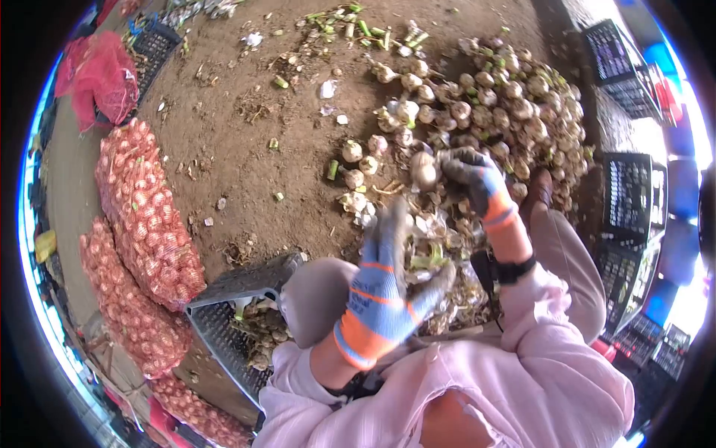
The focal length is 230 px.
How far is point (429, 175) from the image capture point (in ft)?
0.94

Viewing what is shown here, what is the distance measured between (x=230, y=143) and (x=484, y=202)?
2.094ft

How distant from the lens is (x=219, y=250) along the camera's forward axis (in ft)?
1.98

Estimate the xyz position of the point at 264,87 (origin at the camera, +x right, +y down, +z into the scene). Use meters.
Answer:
(-0.296, -0.384, 0.519)

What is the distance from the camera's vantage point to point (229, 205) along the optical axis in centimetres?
58.9

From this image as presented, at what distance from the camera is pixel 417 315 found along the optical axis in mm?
190

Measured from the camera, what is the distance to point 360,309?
0.656 ft

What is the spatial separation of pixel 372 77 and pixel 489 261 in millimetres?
548

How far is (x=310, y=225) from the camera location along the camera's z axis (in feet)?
1.97

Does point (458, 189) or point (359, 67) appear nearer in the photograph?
point (458, 189)

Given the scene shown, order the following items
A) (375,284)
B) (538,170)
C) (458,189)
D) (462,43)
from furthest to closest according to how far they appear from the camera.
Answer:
(538,170) → (462,43) → (458,189) → (375,284)

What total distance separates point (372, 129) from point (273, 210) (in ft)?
1.14

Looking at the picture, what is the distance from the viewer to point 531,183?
57.2cm

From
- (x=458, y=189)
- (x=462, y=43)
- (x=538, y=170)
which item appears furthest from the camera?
(x=538, y=170)

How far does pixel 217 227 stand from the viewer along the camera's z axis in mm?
595

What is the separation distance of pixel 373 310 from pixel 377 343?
33 millimetres

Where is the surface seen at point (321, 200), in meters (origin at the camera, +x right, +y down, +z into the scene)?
(-0.122, -0.057, 0.587)

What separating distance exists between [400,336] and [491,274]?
0.693ft

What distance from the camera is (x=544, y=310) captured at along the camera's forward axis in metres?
0.23

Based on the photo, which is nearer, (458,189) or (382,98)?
(458,189)

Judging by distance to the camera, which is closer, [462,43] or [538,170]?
[462,43]

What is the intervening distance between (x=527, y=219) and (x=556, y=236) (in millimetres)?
194

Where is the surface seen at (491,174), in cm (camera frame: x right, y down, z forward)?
(16.3, -6.2, 26.5)
